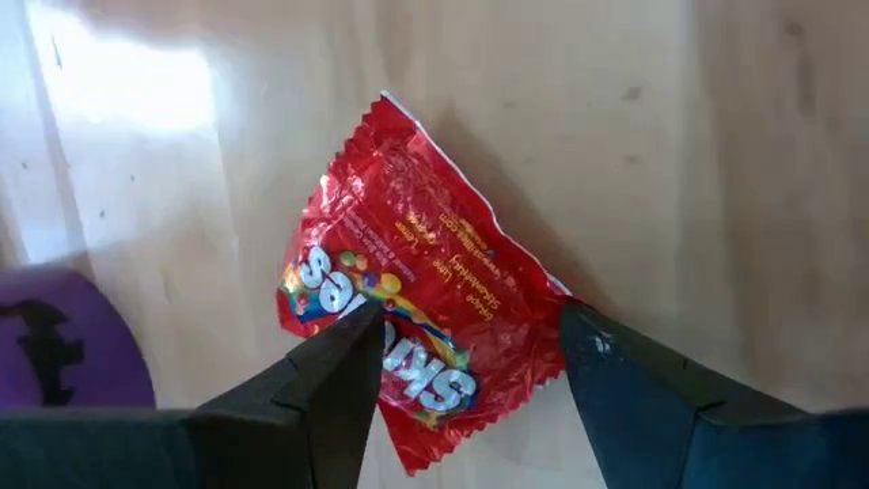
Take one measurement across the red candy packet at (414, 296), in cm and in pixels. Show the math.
Physical size: about 7.5 cm
Edges: (319, 186), (512, 410)
Size in pixels = sqrt((512 - 319)^2 + (410 - 186)^2) = 296 px
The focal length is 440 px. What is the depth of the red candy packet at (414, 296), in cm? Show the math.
Depth = focal length * physical size / size in pixels = 440 * 7.5 / 296 = 11.1 cm
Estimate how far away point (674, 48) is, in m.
0.089
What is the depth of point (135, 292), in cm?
17.8
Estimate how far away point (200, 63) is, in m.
0.138
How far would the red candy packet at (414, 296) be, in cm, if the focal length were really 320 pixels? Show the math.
Depth = focal length * physical size / size in pixels = 320 * 7.5 / 296 = 8.1 cm
